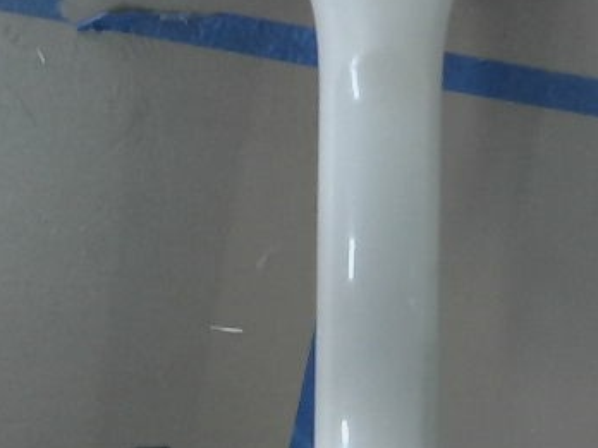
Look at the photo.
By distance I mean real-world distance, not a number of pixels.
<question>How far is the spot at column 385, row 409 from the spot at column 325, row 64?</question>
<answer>7 cm</answer>
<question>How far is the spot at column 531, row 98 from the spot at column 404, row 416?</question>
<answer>9 cm</answer>
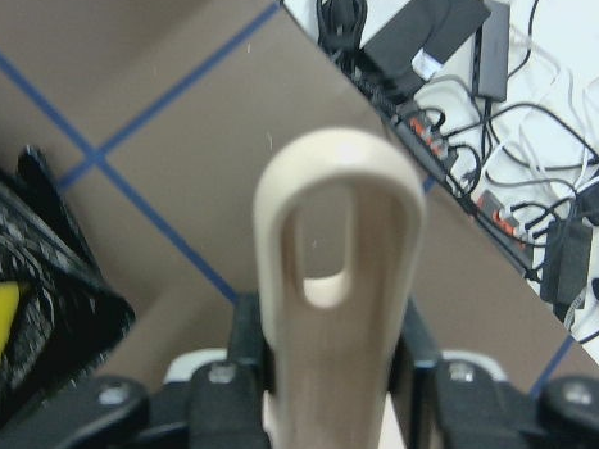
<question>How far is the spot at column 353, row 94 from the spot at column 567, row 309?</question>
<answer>34 cm</answer>
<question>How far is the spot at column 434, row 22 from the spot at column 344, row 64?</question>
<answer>13 cm</answer>
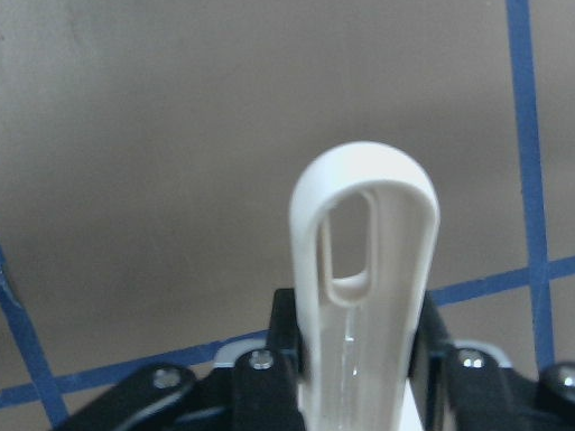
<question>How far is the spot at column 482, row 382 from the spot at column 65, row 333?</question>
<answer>20 cm</answer>
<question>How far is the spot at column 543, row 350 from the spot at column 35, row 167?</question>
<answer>26 cm</answer>
